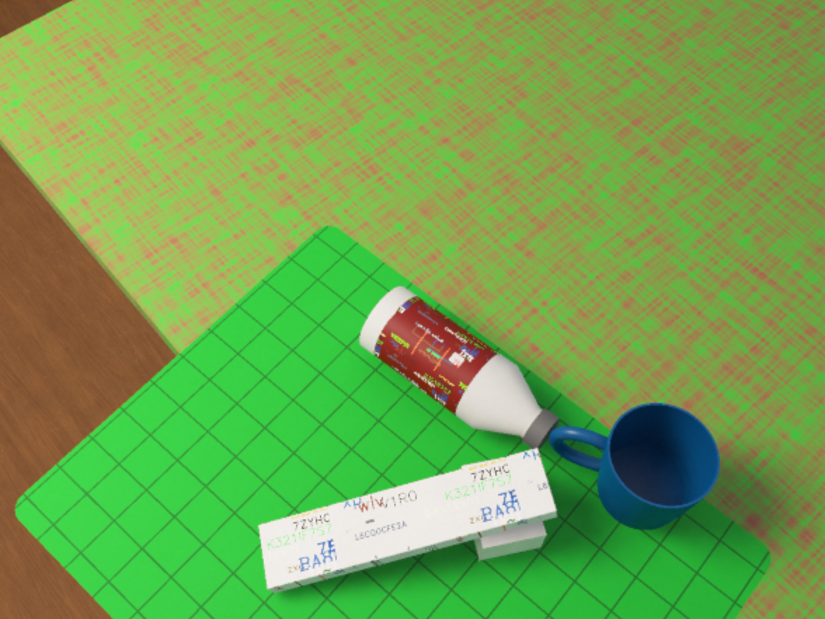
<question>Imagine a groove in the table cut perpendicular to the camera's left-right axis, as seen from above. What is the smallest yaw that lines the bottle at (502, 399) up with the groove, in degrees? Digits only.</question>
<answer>53</answer>
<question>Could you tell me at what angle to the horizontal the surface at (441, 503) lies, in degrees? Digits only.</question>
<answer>12</answer>
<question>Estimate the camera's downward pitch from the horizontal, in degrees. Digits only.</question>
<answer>60</answer>
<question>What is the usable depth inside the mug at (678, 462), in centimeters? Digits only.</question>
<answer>6.4</answer>
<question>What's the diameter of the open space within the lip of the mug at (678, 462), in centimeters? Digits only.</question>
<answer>7.4</answer>
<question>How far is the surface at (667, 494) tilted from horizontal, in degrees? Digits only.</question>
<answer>0</answer>
